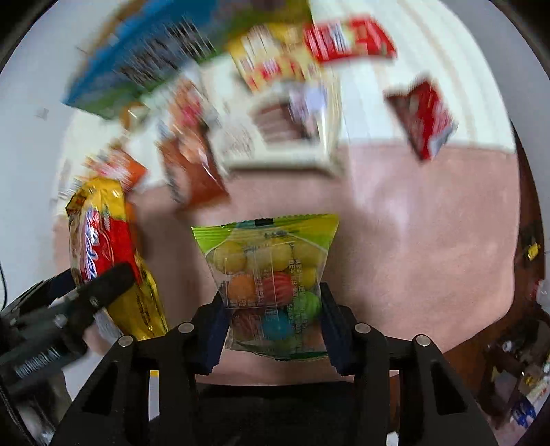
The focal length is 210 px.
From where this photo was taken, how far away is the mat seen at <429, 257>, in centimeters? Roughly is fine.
16
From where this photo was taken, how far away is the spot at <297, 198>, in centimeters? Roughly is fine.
19
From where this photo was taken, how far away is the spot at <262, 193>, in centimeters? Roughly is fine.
20
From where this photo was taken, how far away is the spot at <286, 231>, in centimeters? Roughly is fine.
11
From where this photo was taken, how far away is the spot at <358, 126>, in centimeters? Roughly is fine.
17
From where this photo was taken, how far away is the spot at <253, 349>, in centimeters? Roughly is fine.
10
